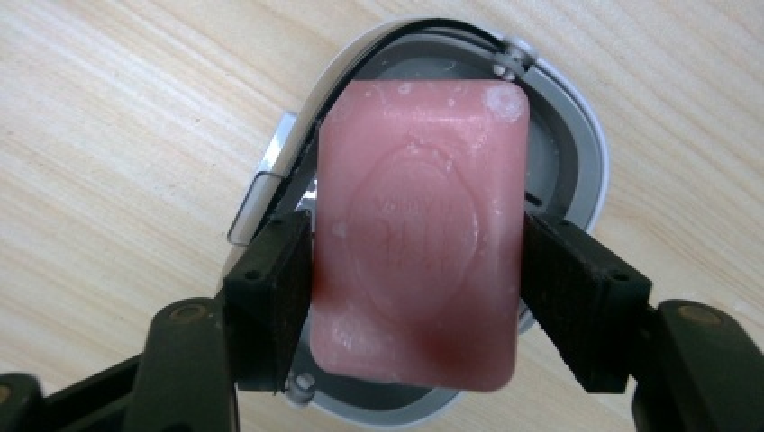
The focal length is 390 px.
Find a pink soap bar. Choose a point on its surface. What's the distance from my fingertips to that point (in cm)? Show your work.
Where the fingertips would meet: pixel (412, 238), depth ≈ 11.2 cm
Pink soap bar: pixel (397, 324), depth ≈ 8.8 cm
Ahead = object depth − fingertip depth = 8.8 − 11.2 = -2.4 cm
Right of the fingertips ≈ -0.5 cm
Down from the fingertips ≈ 1.8 cm
Total distance = √(ahead² + right² + down²) = √((-2.4)² + (-0.5)² + 1.8²) = 3.0 cm
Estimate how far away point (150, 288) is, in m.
0.18
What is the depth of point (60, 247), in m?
0.17
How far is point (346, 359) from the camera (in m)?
0.09
